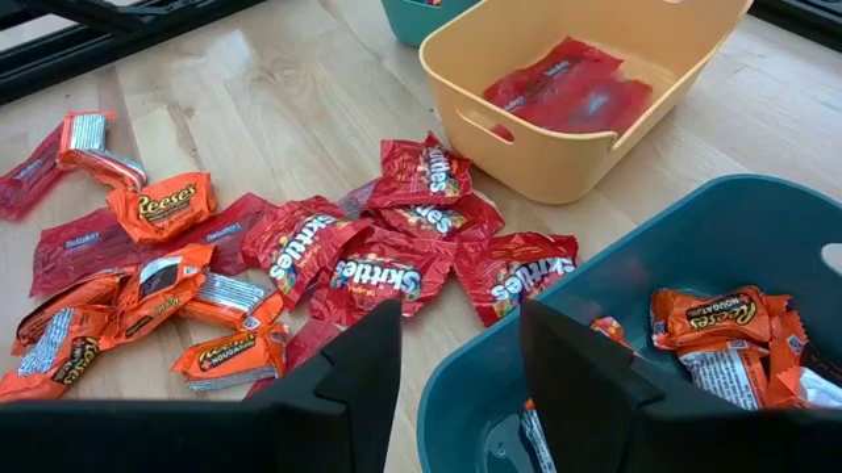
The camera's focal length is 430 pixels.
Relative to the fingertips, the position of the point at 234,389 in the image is lower.
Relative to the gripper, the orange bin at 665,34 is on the right.
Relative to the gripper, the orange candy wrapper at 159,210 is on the left.
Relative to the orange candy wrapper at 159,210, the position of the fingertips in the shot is lower.
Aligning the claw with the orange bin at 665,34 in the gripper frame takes 0.180 m right and 0.089 m up.
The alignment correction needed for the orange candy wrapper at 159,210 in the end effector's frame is 0.206 m left and 0.035 m down.
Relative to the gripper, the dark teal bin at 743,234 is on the right.
